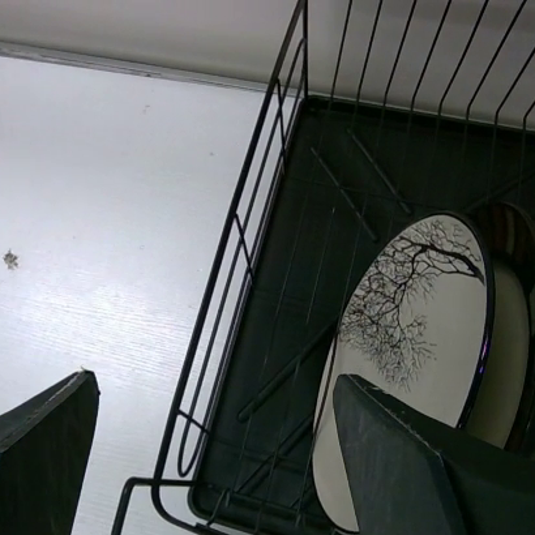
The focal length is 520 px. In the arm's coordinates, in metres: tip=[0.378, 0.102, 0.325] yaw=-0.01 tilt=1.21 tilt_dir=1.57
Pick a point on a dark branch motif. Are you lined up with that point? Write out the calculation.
Dark branch motif: pixel (381, 326)
Spot straight below the gripper: (236, 461)
Offset right in the image ≈ 0.112 m
Offset up in the image ≈ 0.090 m
Image right, in the arm's axes = (cos(yaw), sin(yaw)) = (cos(-0.01), sin(-0.01)) = (1.000, -0.010)
Image up, in the arm's axes = (-sin(yaw), cos(yaw)) = (0.010, 1.000)
Move = offset right × image right + offset up × image up = 0.112 × (1.000, -0.010) + 0.090 × (0.010, 1.000) = (0.113, 0.089) m
Goal = tip + move = (0.378, 0.102) + (0.113, 0.089) = (0.491, 0.191) m
Distance to move = √(0.113² + 0.089²) = 0.144 m
Lined up (within 0.02 m)? 0.144 ≥ 0.02, so no
